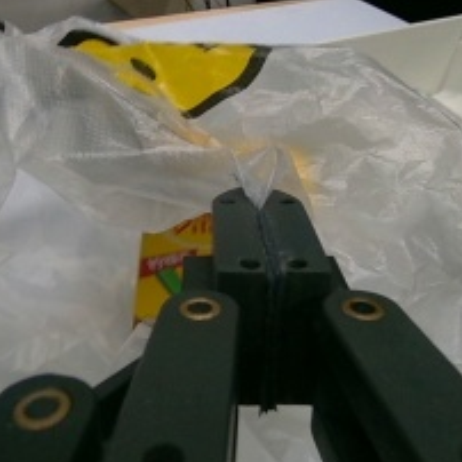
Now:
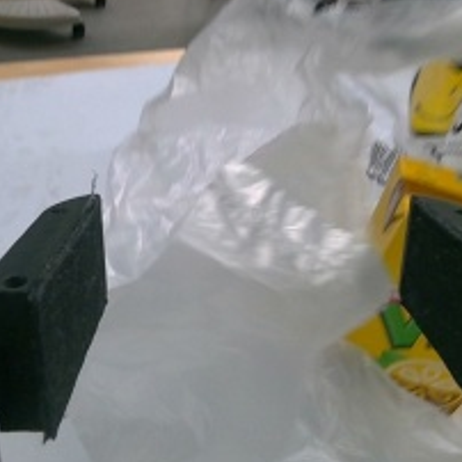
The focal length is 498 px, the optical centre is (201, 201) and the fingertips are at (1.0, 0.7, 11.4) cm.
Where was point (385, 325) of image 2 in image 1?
[167, 285]
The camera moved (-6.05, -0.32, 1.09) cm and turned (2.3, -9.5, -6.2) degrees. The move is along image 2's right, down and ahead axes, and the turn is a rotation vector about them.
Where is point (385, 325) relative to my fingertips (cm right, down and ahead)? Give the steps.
In image 1: (167, 285)
Lens distortion: small
Corrected for the turn = (167, 285) rotated by (-2.3, 9.5, 6.2) degrees = (240, 306)
Shift in x = 240 - 385 = -145 px
Pixels from centre = 240 - 201 = 39 px
Depth = (focal length × move right - pixels from centre × move ahead) / shift = (498 × (-6.05) - 39 × 1.09) / (-145) = (-3012.9 - 42.51) / (-145) = -3055.41 / (-145) = 21.1 cm
Right of the camera = (x - centre x) × depth / focal length = (385 - 201) × 21.1 / 498 = 7.8 cm
Down from the camera = (y - centre y) × depth / focal length = (325 - 201) × 21.1 / 498 = 5.3 cm
From the fingertips = (right, down, depth) - fingertips = (7.8, 5.3, 21.1) - (1.0, 0.7, 11.4) = (6.8, 4.6, 9.7) cm
Between the fingers? no
